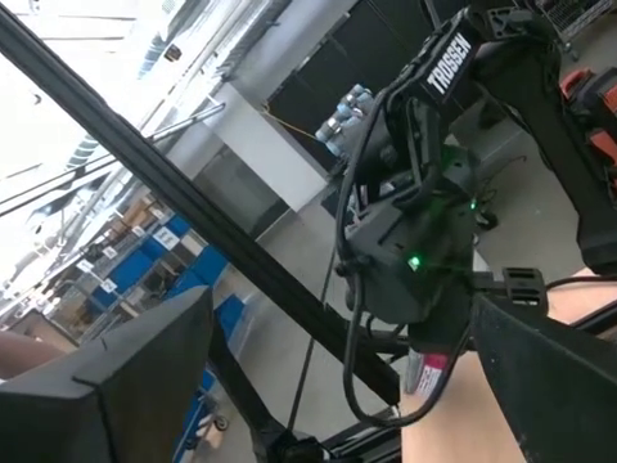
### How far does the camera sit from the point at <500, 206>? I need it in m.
approximately 2.732 m

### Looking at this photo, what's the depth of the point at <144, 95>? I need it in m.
approximately 4.235 m

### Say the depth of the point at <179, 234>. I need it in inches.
approximately 160.6 in

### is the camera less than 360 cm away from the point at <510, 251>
yes

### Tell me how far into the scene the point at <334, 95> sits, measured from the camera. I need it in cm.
approximately 442.2 cm

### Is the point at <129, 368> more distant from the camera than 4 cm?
yes

